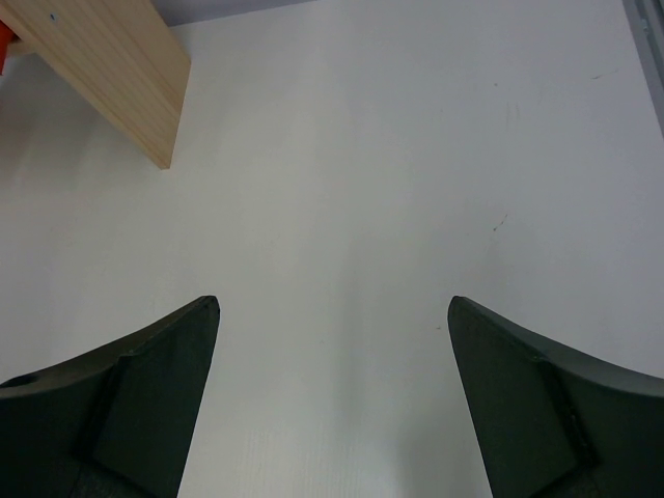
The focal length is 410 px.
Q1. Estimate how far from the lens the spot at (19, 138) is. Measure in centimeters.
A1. approx. 66.0 cm

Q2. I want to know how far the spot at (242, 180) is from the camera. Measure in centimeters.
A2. approx. 52.6 cm

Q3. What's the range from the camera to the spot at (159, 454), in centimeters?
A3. approx. 10.0 cm

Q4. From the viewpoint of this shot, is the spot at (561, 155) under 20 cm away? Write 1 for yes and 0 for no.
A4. 0

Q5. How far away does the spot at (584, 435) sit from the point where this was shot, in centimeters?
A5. approx. 6.9 cm

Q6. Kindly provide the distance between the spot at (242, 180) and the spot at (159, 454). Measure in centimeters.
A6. approx. 45.7 cm

